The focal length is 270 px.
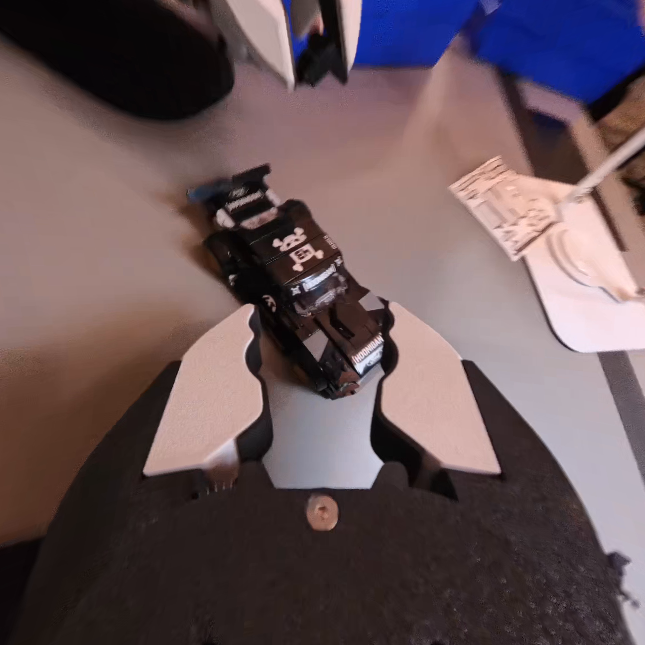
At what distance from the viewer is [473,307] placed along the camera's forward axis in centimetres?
25.1

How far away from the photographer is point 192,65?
0.759ft

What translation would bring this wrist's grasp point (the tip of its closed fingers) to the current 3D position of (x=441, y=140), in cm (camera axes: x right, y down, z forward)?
(14.5, -21.2, 18.4)

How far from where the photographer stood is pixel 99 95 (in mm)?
208

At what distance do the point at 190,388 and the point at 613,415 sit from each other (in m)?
0.367

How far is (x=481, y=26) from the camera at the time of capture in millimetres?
401

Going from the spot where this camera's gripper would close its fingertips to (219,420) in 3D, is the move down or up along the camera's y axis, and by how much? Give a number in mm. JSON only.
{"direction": "down", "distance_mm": 34}

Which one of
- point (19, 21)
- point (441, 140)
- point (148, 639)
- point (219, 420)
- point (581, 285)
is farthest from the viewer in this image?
point (441, 140)

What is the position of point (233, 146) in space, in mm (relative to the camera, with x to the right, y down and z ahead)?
(-77, -153, 236)

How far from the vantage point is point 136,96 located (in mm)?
209

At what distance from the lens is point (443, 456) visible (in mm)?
62

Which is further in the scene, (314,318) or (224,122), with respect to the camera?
(224,122)

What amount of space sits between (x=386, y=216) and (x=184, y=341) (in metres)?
0.208

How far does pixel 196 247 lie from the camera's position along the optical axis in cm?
19.5

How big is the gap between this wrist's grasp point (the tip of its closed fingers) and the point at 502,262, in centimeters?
24.0

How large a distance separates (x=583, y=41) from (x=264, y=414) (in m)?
0.691

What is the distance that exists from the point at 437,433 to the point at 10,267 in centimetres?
23.7

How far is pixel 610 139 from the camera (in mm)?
2256

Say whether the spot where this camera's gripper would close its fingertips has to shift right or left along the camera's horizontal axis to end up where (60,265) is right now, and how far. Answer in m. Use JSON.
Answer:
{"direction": "left", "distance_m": 0.160}

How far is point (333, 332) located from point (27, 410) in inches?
6.54

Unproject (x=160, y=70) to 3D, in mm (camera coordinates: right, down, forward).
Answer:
(-131, -203, 218)

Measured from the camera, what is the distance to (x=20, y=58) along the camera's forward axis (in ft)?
0.676

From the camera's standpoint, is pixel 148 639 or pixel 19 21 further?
pixel 19 21

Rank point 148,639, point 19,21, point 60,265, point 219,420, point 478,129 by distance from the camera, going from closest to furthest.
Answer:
1. point 148,639
2. point 219,420
3. point 60,265
4. point 19,21
5. point 478,129

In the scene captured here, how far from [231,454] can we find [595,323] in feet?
1.259

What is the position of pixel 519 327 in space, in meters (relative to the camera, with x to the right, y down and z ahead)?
(0.189, 0.005, 0.260)
